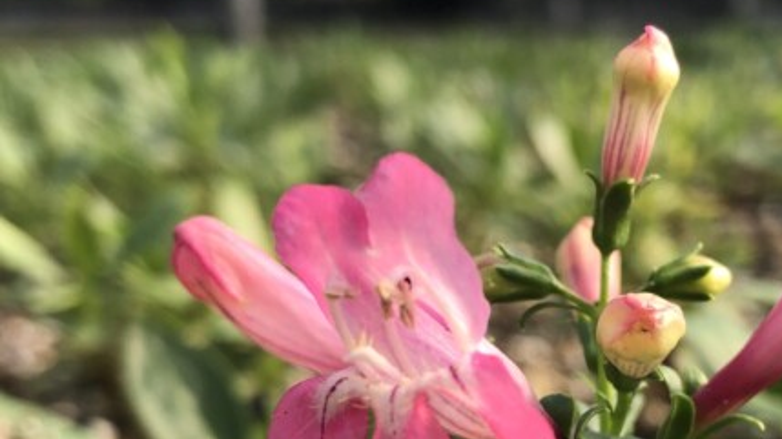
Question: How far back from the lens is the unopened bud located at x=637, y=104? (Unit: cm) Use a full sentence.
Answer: The depth of the unopened bud located at x=637, y=104 is 17.3 cm.

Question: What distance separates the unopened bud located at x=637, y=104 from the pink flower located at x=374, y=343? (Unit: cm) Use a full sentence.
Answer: In the real scene, the unopened bud located at x=637, y=104 and the pink flower located at x=374, y=343 are separated by 2.9 cm, point to point.

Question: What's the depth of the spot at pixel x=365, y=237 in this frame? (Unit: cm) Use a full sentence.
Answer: The distance from the camera to the spot at pixel x=365, y=237 is 16.1 cm.

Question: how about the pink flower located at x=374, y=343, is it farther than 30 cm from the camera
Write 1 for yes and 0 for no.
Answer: 0

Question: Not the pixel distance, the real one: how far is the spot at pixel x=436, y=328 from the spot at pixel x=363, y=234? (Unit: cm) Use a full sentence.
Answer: Measured point to point, the spot at pixel x=436, y=328 and the spot at pixel x=363, y=234 are 0.9 cm apart.

